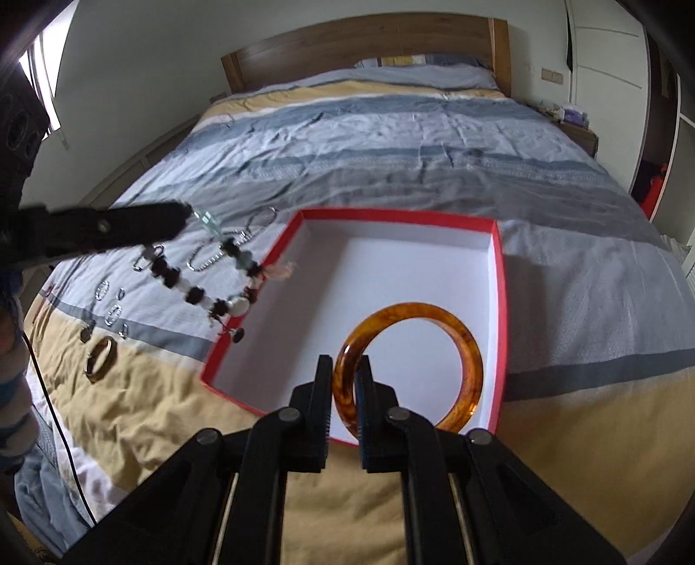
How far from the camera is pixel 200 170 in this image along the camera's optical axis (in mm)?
628

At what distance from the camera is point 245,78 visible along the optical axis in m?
1.33

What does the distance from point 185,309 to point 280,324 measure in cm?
13.6

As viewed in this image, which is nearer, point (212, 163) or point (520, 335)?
point (520, 335)

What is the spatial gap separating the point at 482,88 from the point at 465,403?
4.642 feet

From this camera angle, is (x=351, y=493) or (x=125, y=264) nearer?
(x=351, y=493)

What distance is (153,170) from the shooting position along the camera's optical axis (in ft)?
2.83

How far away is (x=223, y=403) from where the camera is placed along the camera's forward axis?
19.7 cm

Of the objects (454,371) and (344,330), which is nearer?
(454,371)

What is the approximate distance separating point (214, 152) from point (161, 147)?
1.28m

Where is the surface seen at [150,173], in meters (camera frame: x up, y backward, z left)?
(0.507, -0.830, 0.823)

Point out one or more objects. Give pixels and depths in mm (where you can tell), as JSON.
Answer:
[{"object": "amber bangle", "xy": [471, 361]}, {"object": "beaded bracelet", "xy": [217, 278]}, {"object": "bedspread", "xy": [391, 144], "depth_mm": 479}, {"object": "box", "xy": [500, 278], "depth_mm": 180}]

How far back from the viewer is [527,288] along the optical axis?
0.21m

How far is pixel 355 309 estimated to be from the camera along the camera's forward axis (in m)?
0.23

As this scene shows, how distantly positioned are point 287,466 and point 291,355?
0.504 ft

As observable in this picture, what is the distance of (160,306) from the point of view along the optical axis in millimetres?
288

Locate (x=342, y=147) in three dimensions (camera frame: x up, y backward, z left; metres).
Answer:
(0.311, -0.510, 0.002)

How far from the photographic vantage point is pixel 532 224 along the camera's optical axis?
0.844ft
